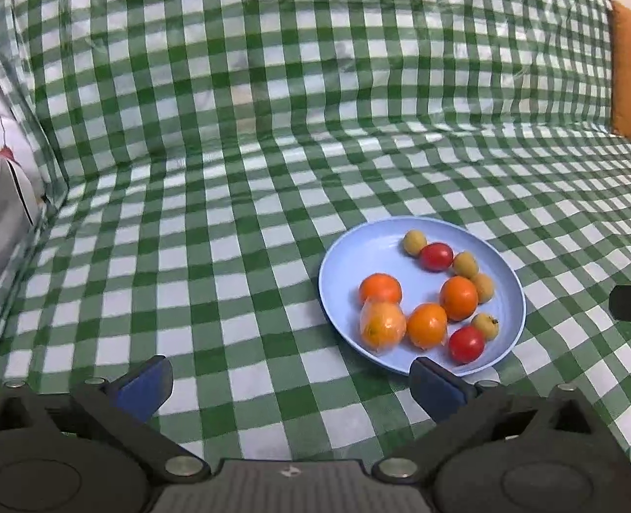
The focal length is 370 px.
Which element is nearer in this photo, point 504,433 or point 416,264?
point 504,433

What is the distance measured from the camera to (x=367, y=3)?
527 mm

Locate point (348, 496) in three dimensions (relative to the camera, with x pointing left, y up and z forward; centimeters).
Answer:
(-0.6, -4.0, 5.1)

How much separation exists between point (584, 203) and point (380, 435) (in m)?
0.516

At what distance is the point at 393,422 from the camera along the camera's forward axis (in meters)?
0.247

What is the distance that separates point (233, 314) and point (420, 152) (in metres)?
0.400

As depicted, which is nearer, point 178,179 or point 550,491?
point 550,491

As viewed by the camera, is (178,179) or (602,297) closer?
(602,297)

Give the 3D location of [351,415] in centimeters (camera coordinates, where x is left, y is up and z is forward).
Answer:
(-2.8, -11.8, 25.3)

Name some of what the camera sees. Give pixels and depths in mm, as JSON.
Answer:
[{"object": "red tomato", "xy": [465, 344], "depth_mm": 275}, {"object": "light blue plate", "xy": [343, 257], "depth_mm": 367}]

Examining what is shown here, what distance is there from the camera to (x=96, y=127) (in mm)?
489

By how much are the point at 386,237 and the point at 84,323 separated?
0.337 meters

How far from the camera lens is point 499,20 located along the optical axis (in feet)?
1.908

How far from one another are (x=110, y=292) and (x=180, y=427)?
18.1 centimetres

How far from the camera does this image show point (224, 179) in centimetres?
51.0

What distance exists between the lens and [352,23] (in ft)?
1.773

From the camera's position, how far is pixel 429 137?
592 millimetres

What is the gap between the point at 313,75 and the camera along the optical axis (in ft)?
1.859
